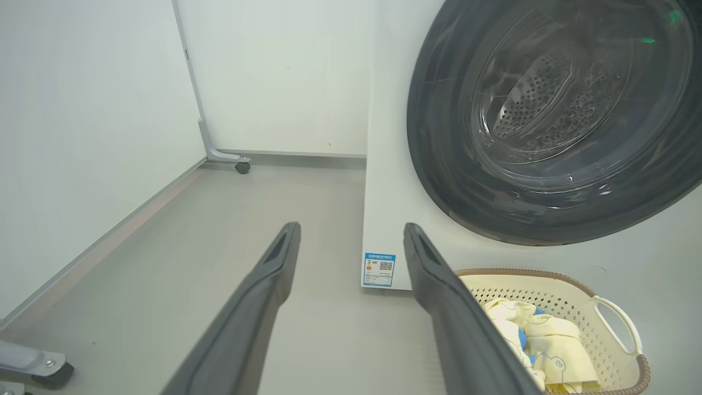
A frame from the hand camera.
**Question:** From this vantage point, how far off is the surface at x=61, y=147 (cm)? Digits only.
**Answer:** 57.5

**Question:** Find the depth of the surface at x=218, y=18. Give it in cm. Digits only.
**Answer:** 89.3

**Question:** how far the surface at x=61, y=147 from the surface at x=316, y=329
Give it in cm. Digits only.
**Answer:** 69.9

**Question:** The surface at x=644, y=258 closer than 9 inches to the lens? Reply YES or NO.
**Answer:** NO

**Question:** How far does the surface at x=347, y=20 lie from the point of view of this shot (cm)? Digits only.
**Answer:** 87.0

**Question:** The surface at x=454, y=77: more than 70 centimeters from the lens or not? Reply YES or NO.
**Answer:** NO

